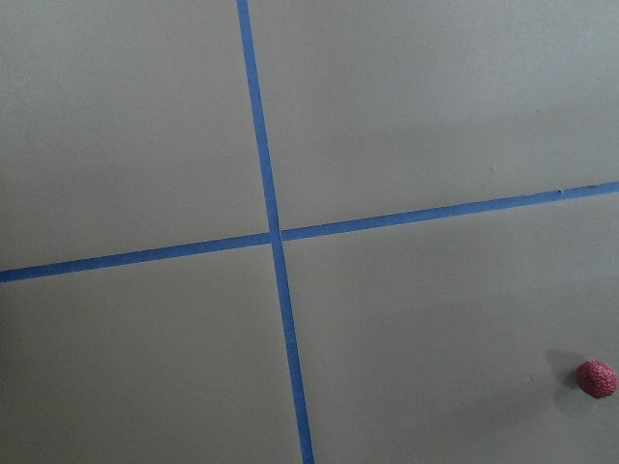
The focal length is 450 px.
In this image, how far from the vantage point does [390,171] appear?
408 mm

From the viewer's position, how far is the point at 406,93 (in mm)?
414

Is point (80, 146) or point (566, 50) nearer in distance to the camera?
point (80, 146)

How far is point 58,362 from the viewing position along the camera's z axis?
15.06 inches

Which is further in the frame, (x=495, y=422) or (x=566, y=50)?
(x=566, y=50)

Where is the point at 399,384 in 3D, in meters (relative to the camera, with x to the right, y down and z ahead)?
(0.079, 0.131, 0.395)

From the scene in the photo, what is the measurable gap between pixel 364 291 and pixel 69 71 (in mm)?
329

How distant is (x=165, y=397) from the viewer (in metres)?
0.385

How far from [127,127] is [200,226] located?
0.111 meters

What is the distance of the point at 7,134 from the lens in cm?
39.4

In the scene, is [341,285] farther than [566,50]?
No

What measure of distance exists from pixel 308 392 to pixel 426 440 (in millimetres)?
111

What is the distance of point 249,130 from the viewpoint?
0.405 metres

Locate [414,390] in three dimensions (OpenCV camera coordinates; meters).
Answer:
(0.092, 0.137, 0.395)

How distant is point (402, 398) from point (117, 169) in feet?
1.056

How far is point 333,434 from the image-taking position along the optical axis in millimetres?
389

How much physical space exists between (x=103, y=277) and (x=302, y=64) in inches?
10.21

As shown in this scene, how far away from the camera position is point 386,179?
408 millimetres

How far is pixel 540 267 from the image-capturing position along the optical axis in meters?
0.408

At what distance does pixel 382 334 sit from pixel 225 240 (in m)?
0.162

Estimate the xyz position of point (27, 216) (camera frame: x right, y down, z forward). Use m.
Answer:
(-0.245, -0.016, 0.390)
